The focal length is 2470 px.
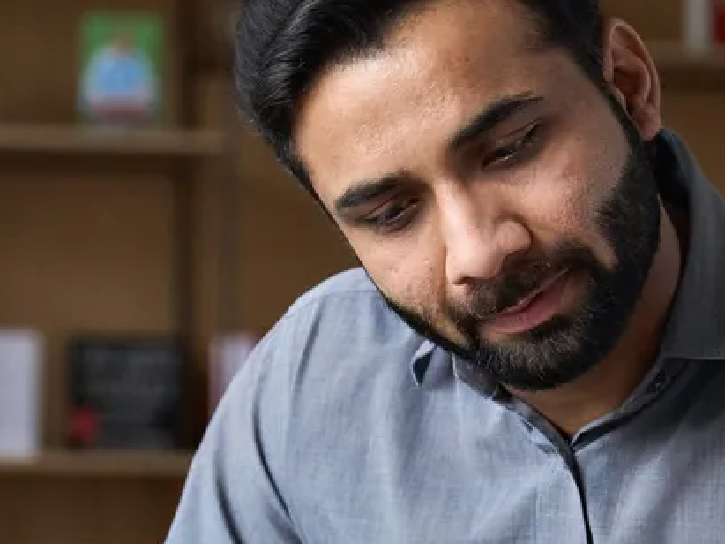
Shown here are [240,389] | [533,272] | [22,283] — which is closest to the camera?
[533,272]

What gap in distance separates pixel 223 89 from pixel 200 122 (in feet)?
0.30

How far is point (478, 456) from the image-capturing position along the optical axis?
1.81 metres

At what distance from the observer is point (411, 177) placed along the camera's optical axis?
165 cm

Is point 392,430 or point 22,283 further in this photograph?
point 22,283

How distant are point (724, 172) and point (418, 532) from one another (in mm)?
3488

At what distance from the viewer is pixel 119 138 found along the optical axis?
15.8ft

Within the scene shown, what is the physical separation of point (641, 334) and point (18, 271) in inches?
134

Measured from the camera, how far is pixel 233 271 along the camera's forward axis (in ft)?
16.6

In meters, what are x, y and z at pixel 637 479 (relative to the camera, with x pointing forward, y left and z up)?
(1.73, -0.19, -0.15)

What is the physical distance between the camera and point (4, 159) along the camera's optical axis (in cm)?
500

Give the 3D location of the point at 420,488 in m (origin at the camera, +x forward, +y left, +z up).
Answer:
(1.83, -0.04, -0.16)

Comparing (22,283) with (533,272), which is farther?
(22,283)

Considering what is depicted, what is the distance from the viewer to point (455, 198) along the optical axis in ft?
5.38

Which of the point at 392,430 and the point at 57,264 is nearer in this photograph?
the point at 392,430

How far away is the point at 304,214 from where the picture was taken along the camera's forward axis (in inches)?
199

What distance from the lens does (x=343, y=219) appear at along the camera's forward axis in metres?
1.71

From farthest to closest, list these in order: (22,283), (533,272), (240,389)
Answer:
(22,283), (240,389), (533,272)

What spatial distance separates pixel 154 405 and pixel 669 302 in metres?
3.21

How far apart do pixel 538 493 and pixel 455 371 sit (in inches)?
4.9

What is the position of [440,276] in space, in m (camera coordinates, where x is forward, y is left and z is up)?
(1.67, -0.05, 0.00)

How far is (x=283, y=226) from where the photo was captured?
16.6 feet

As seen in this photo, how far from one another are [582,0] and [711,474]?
0.35 m
